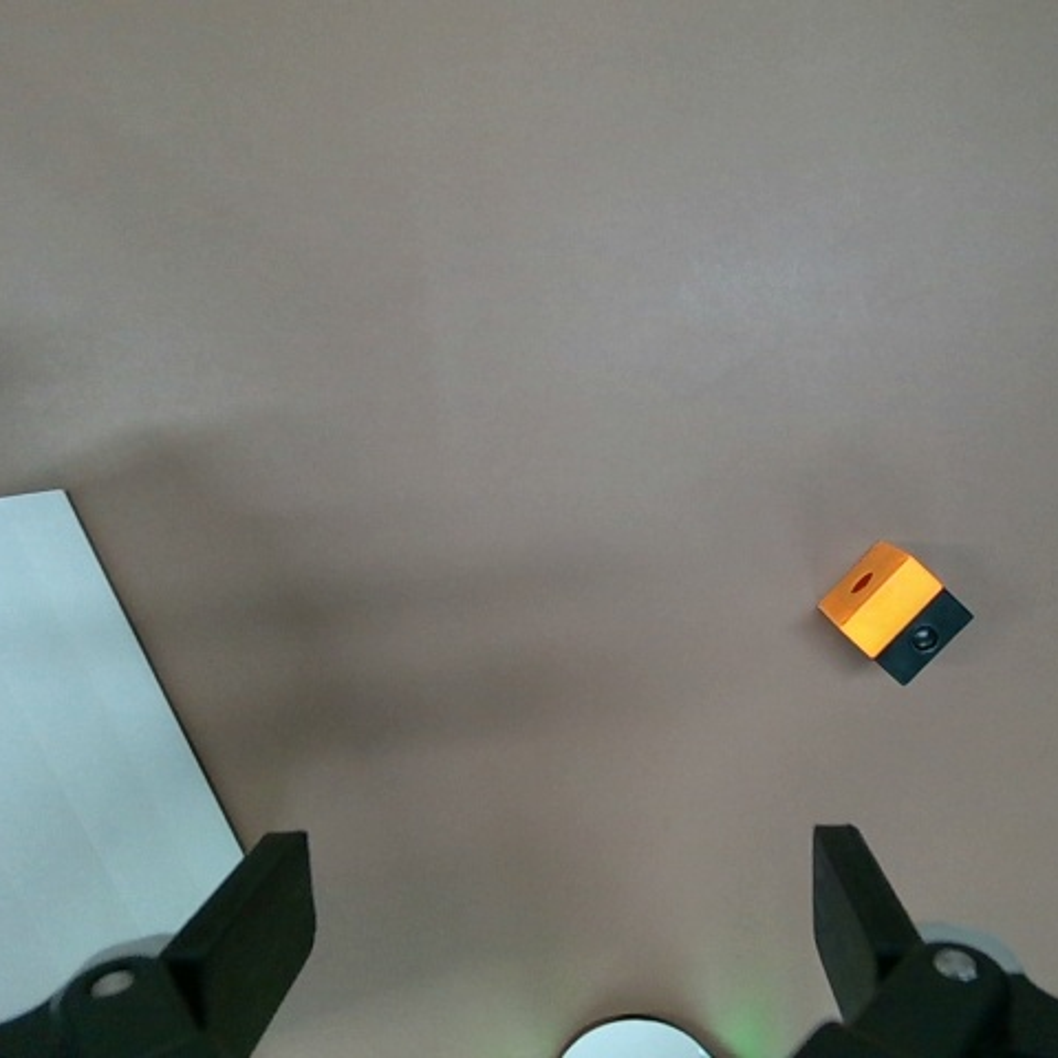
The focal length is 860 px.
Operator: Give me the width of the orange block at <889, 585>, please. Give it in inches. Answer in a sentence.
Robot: To fit around the orange block at <889, 585>, the fingers should spread 2.7 inches.
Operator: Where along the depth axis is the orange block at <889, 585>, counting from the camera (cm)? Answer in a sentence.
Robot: Looking through the camera, the orange block at <889, 585> is about 58.9 centimetres away.
